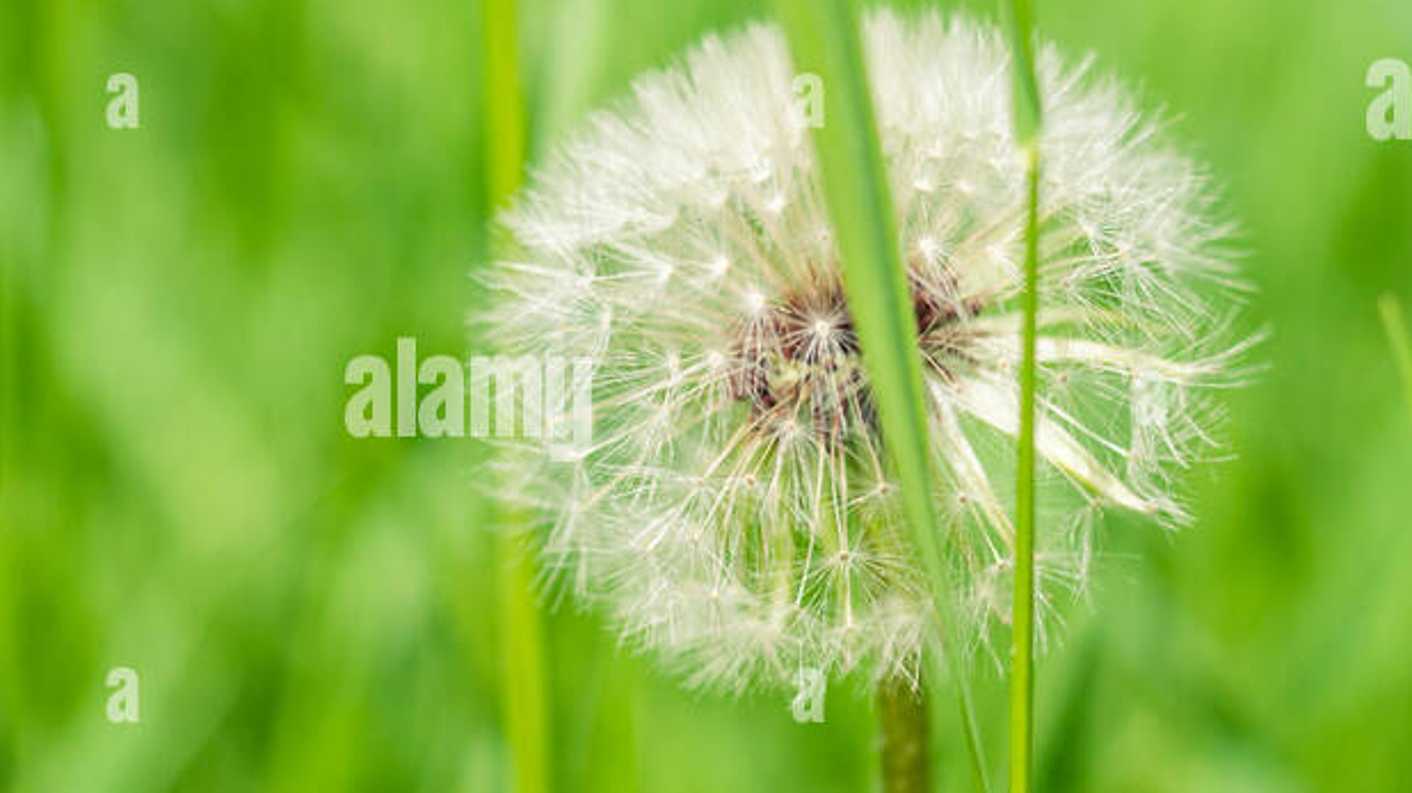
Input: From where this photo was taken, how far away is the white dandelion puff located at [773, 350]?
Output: The depth of the white dandelion puff located at [773, 350] is 20 centimetres.
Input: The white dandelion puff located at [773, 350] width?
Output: The width of the white dandelion puff located at [773, 350] is 5 centimetres.
